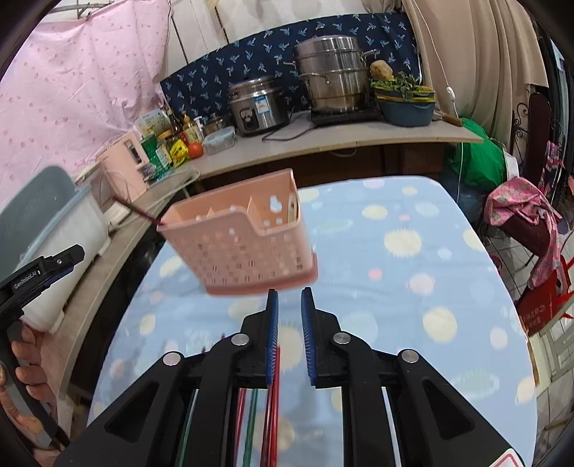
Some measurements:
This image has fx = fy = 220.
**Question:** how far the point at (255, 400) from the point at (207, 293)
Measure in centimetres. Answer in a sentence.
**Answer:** I'd say 19.7 centimetres.

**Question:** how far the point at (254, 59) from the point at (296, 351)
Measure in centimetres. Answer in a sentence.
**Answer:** I'd say 123.5 centimetres.

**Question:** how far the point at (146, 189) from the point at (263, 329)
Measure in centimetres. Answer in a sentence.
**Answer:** I'd say 85.5 centimetres.

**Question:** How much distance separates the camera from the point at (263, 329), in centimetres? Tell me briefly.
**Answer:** Maybe 8.5 centimetres.

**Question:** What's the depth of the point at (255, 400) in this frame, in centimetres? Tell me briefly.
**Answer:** About 20.3 centimetres from the camera.

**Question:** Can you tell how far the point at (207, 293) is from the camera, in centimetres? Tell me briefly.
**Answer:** Roughly 34.8 centimetres from the viewpoint.

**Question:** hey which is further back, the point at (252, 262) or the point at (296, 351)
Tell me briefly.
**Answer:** The point at (252, 262), by depth.

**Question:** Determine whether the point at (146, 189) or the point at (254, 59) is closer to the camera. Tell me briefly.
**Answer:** Looks like the point at (146, 189).

